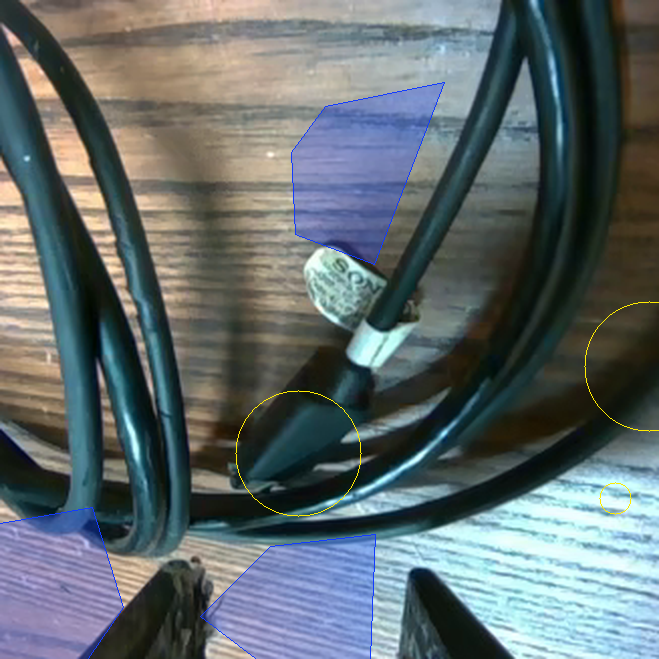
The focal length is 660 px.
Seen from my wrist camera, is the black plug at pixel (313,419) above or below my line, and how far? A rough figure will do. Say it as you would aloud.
One inch up.

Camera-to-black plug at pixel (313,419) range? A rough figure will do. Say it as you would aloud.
Four inches.

